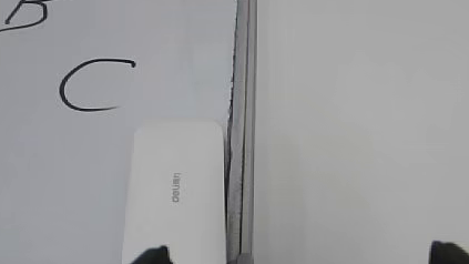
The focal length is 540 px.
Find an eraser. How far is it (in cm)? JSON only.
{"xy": [175, 206], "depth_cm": 33.2}
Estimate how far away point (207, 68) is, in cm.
44.0
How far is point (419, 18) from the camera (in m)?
0.51
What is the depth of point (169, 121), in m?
0.38
